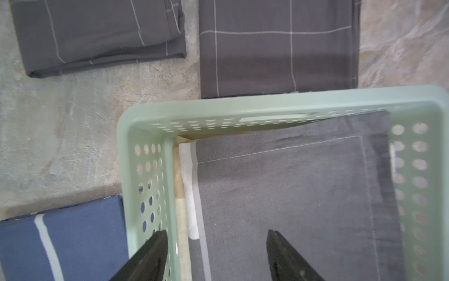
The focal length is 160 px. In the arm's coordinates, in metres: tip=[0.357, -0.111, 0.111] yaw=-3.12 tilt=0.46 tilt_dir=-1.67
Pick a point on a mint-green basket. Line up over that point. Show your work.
Mint-green basket: pixel (150, 124)
Where the gripper would land: (217, 192)
Offset right in the image ≈ -0.054 m
Offset up in the image ≈ 0.063 m
Image right, in the arm's axes = (cos(yaw), sin(yaw)) = (cos(-3.12), sin(-3.12)) = (-1.000, -0.022)
Image up, in the arm's axes = (-sin(yaw), cos(yaw)) = (0.022, -1.000)
Move = offset right × image right + offset up × image up = -0.054 × (-1.000, -0.022) + 0.063 × (0.022, -1.000) = (0.055, -0.062) m
New position = tip + move = (0.357, -0.111) + (0.055, -0.062) = (0.412, -0.173) m
Length of the move = √(0.055² + (-0.062)²) = 0.083 m
Lined up already (within 0.02 m)? 0.083 ≥ 0.02, so no
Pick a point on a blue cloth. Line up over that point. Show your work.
Blue cloth: pixel (86, 229)
Where the gripper would land: (217, 192)
Offset right in the image ≈ -0.147 m
Offset up in the image ≈ -0.042 m
Image right, in the arm's axes = (cos(yaw), sin(yaw)) = (cos(-3.12), sin(-3.12)) = (-1.000, -0.022)
Image up, in the arm's axes = (-sin(yaw), cos(yaw)) = (0.022, -1.000)
Move = offset right × image right + offset up × image up = -0.147 × (-1.000, -0.022) + (-0.042) × (0.022, -1.000) = (0.146, 0.045) m
New position = tip + move = (0.357, -0.111) + (0.146, 0.045) = (0.503, -0.066) m
Length of the move = √(0.146² + 0.045²) = 0.153 m
Lined up already (within 0.02 m)? 0.153 ≥ 0.02, so no
